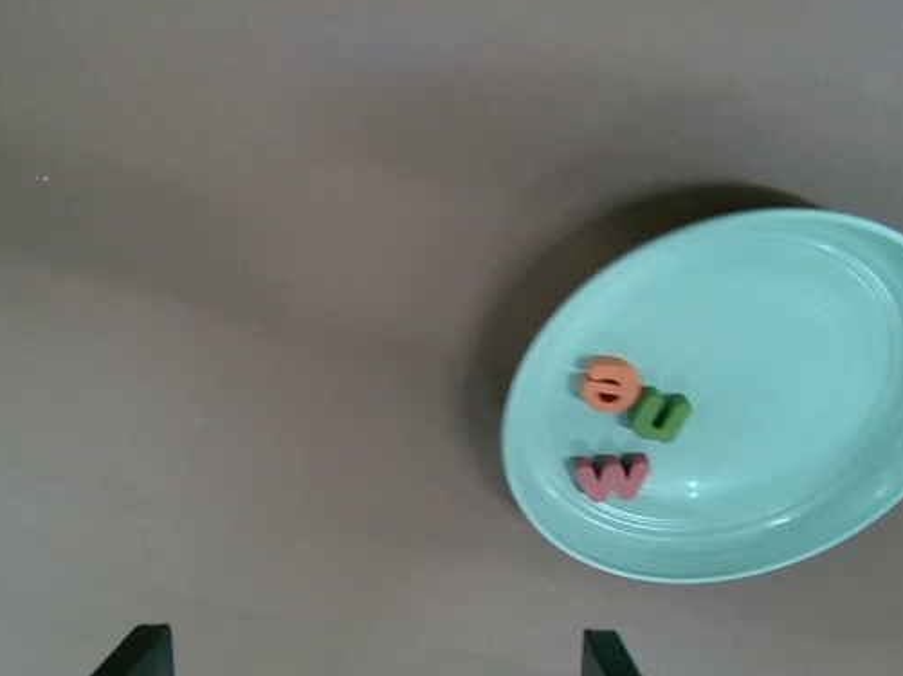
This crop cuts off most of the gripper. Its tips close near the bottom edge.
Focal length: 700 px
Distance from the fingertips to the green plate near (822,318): twenty-four centimetres.
